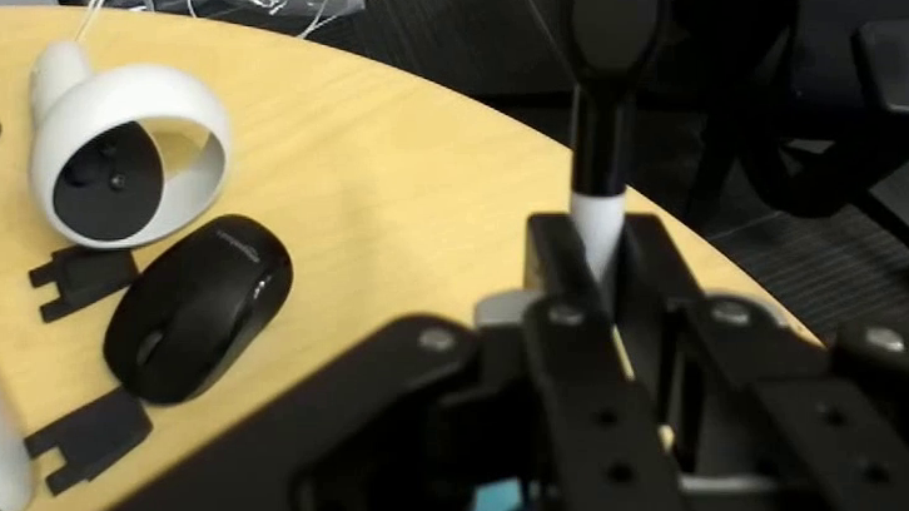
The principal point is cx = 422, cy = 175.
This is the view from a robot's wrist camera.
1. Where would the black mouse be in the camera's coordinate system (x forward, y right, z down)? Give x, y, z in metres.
[0.412, -0.102, 0.061]
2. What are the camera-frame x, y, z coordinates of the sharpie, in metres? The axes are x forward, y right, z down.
[0.163, 0.032, -0.006]
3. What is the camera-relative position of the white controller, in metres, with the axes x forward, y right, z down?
[0.455, -0.146, -0.007]
